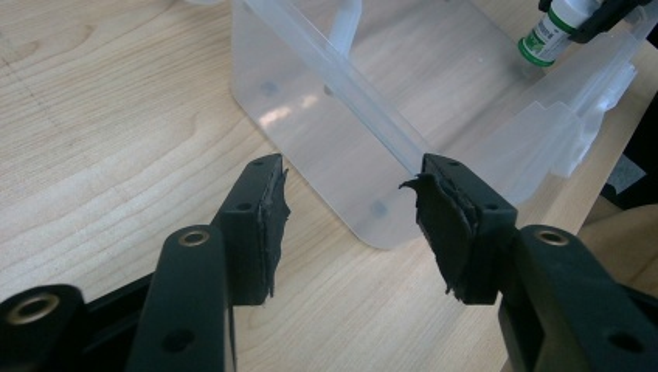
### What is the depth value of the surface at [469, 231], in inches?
Close to 3.2 inches.

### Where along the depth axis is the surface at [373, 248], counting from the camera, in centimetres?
22.5 centimetres, roughly.

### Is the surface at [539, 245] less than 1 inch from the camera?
no

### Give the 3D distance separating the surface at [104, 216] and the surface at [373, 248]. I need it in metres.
Roughly 0.161 metres.

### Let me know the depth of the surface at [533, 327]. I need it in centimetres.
6.9 centimetres from the camera.

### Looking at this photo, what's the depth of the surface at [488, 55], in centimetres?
Estimated at 34.7 centimetres.

